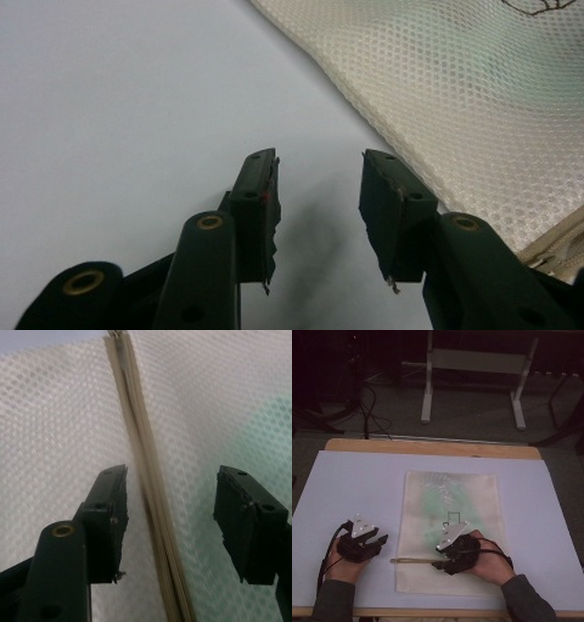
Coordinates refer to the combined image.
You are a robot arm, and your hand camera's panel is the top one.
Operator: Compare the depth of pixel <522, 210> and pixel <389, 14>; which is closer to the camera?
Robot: Pixel <522, 210>
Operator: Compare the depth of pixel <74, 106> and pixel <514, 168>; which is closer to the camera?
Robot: Pixel <514, 168>
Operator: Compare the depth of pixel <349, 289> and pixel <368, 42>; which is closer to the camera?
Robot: Pixel <349, 289>
